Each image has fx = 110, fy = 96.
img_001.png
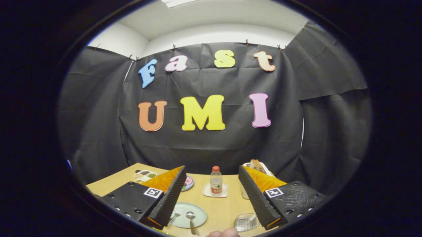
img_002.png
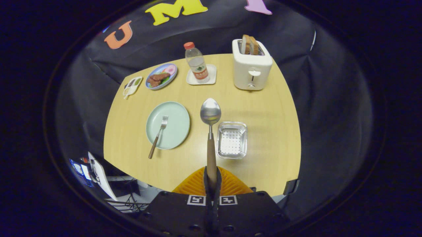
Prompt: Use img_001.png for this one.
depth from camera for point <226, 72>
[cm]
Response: ~80.7 centimeters

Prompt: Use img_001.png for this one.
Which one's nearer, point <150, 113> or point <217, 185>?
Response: point <217, 185>

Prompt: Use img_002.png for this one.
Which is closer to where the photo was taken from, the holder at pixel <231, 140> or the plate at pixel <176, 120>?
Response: the holder

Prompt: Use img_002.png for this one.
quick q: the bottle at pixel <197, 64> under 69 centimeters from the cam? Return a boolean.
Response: true

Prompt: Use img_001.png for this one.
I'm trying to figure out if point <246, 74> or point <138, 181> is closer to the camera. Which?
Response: point <138, 181>

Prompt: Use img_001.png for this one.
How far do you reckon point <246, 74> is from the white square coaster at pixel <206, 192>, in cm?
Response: ~101.8 centimeters

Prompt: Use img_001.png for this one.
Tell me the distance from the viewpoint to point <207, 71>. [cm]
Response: ~82.8 centimeters

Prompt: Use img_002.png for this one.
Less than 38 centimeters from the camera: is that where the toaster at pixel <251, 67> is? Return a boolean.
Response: true

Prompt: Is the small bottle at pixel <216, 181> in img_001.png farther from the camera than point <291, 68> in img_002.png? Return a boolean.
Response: false

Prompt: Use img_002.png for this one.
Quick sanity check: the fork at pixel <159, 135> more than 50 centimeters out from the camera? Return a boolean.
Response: false

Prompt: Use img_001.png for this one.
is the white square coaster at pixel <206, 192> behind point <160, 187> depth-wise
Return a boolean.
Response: true

